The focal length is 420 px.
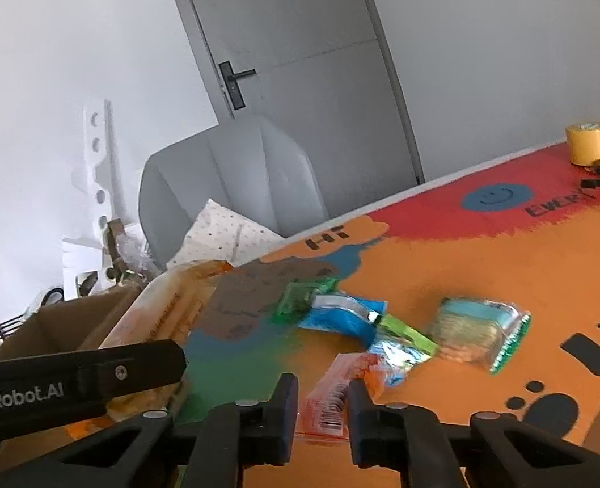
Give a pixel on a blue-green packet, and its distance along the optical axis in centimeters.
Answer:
(396, 349), 26.3 centimeters

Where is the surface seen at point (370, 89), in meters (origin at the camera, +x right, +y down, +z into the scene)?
(0.331, -0.760, 1.959)

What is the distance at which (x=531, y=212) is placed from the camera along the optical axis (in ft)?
1.370

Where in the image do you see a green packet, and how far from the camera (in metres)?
(299, 298), 0.359 metres

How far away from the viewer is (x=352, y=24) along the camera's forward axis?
72.49 inches

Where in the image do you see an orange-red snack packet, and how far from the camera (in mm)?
(333, 403), 125 mm

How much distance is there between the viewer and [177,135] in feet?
6.066

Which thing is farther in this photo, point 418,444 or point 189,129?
point 189,129

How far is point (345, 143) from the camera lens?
79.66 inches

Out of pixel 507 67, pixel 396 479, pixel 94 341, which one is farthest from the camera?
pixel 507 67

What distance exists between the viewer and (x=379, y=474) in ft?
0.672

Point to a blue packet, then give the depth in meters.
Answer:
(342, 314), 0.315 meters

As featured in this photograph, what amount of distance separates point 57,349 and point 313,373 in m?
0.256

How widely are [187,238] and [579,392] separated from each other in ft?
3.203

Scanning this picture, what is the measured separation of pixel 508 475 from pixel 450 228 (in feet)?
1.358

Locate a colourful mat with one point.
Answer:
[597, 272]

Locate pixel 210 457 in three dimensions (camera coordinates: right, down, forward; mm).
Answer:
(-17, 38, 69)

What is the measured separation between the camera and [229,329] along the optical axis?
0.412 metres

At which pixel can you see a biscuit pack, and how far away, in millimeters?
[474,332], 252 millimeters

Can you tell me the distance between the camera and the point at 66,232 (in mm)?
1847

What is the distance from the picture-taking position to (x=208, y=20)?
5.638 ft

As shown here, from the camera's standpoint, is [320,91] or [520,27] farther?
[320,91]

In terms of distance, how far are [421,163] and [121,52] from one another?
1553 mm
